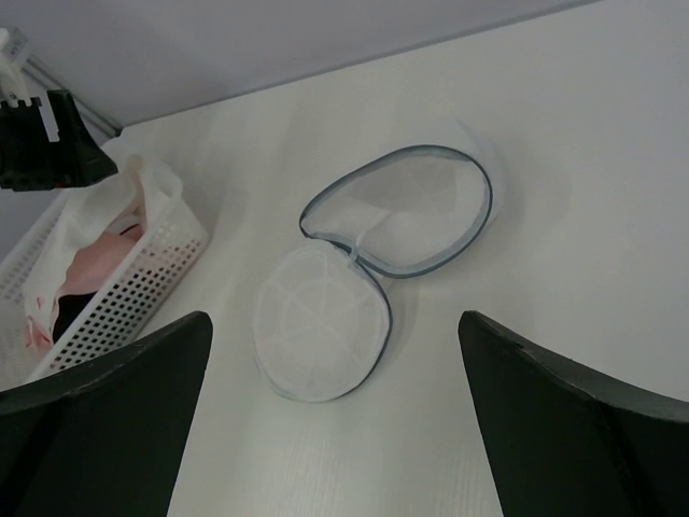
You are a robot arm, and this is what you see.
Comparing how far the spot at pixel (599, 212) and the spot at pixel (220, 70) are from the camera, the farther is the spot at pixel (220, 70).
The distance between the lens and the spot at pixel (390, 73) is 58.5 cm.
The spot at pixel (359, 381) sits 39.4 cm from the camera.
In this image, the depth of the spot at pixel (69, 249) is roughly 51.4 cm.
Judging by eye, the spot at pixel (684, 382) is 29.4 cm from the camera.
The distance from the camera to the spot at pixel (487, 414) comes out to 12.3 cm.
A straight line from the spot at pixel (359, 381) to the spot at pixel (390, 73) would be 42.3 cm long.
